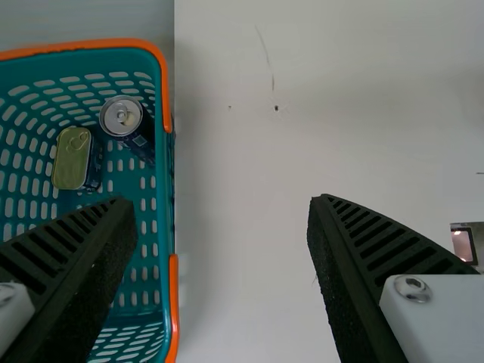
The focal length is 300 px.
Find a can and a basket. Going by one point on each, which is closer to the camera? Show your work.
Can: pixel (76, 172), depth ≈ 45.3 cm
Basket: pixel (56, 87), depth ≈ 40.0 cm
Comparison: 40.0 < 45.3
Closer: basket
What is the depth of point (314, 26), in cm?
38.7
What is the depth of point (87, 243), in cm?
8.8
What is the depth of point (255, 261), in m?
0.331
